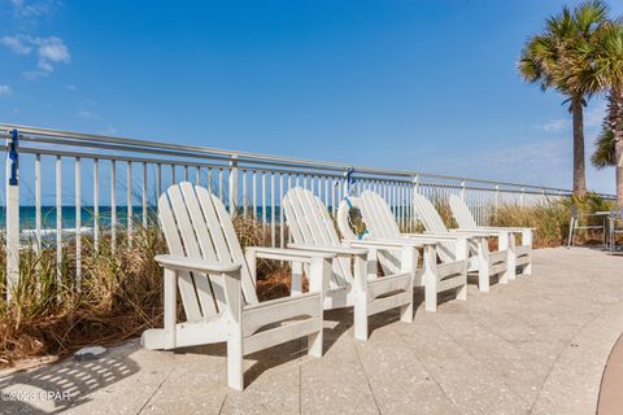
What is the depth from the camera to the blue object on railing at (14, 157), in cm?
228.1
